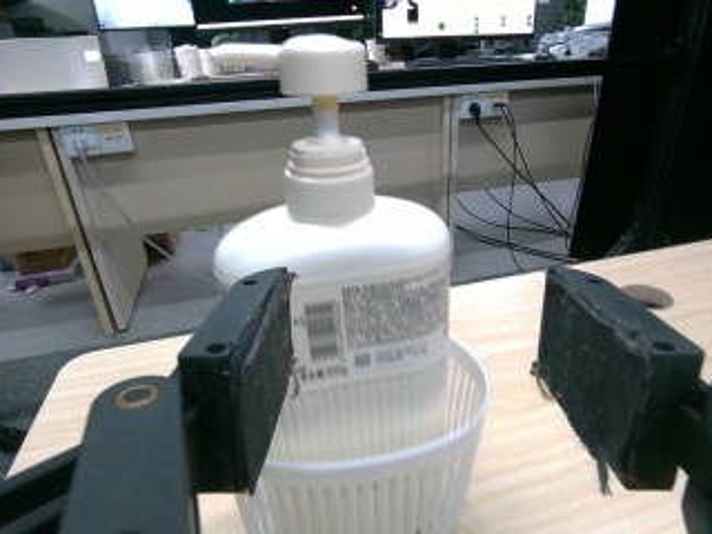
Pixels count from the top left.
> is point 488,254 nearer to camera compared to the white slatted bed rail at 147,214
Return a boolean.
no white slatted bed rail visible
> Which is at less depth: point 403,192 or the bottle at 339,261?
the bottle at 339,261
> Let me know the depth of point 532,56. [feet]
5.8 ft
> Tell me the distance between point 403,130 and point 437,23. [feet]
1.5 ft
